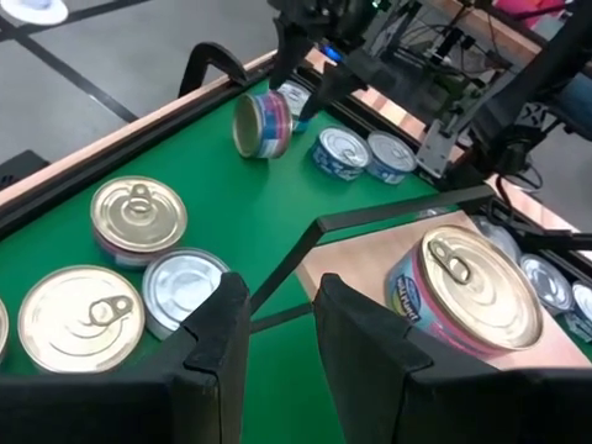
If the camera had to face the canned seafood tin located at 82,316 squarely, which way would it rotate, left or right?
Left
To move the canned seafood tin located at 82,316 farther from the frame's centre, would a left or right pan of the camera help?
Right
